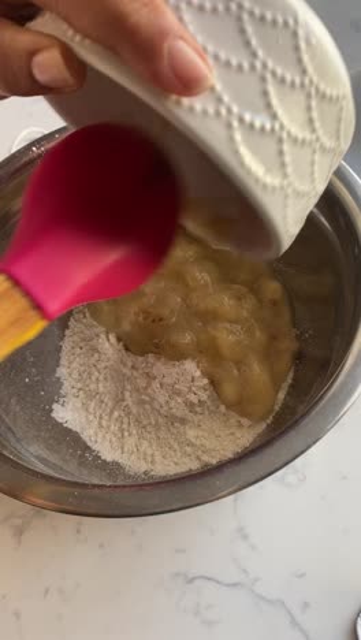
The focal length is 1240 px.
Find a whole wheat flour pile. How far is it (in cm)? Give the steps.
Position in the image: (144, 406)
Opposite edges: (62, 363), (234, 453)
Size in the image = sqrt((234 - 62)^2 + (453 - 363)^2) = 194 px
Real size: about 10.4 cm
Depth = focal length * real size / size in the image = 1240 * 10.4 / 194 = 66.5 cm
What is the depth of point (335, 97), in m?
0.483
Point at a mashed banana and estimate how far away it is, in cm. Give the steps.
Position in the image: (212, 323)
Opposite edges: (144, 287), (291, 367)
Size in the image = sqrt((291 - 144)^2 + (367 - 287)^2) = 167 px
Real size: about 9.1 cm
Depth = focal length * real size / size in the image = 1240 * 9.1 / 167 = 67.6 cm
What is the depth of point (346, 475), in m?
0.624
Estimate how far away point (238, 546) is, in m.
0.609
